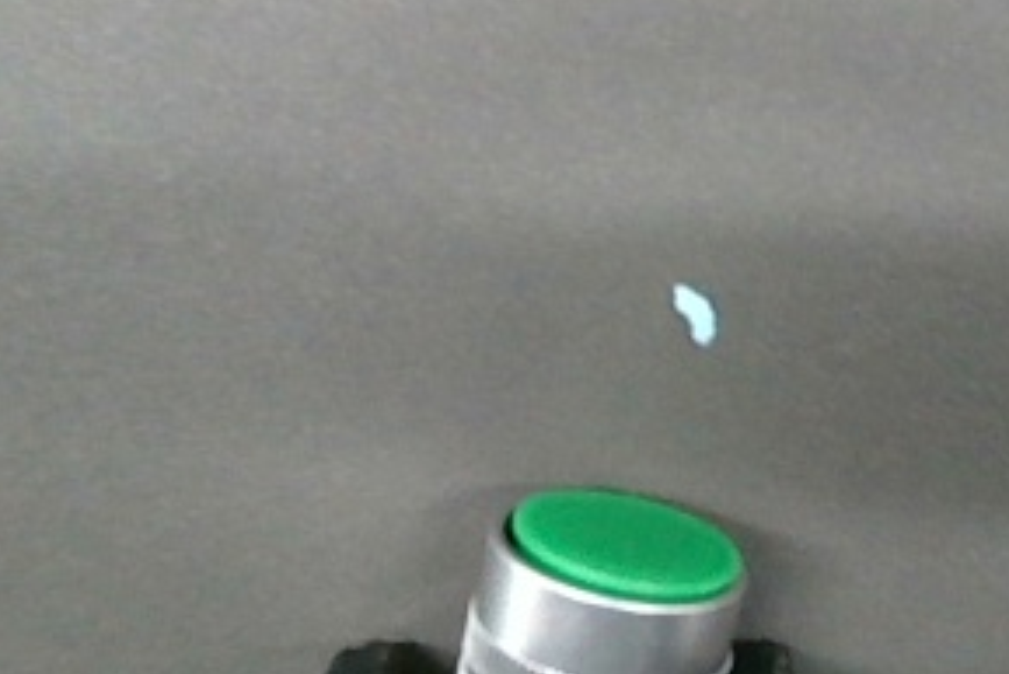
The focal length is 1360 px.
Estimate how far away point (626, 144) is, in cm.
14.5
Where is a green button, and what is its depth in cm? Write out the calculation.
Position in the image: (633, 550)
Edge pixels: (510, 523), (743, 570)
Span in pixels = sqrt((743 - 510)^2 + (570 - 523)^2) = 238 px
True span: about 2.4 cm
Distance from the camera = focal length * true span / span in pixels = 1360 * 2.4 / 238 = 13.7 cm
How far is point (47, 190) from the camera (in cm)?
15.0
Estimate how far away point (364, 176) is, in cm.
14.7
